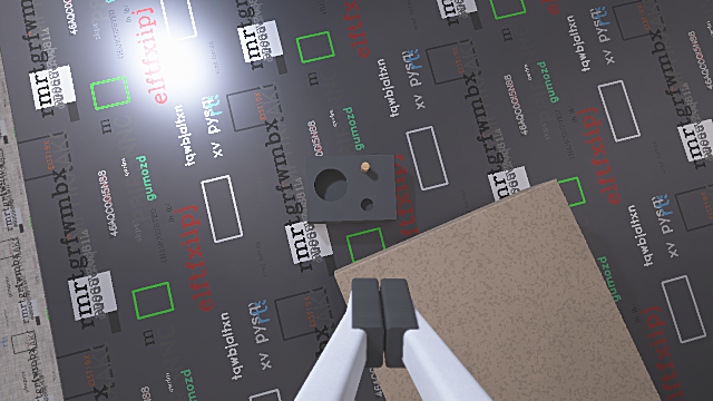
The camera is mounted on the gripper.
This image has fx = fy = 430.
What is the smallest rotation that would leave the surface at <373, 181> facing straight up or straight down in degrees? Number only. 0
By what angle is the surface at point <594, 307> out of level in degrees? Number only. 0
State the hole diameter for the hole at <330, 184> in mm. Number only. 23
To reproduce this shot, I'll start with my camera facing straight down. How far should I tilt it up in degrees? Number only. 7
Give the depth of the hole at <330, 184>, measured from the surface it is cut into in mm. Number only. 10
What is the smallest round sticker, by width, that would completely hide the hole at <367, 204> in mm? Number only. 9
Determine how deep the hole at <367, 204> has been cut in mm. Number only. 5
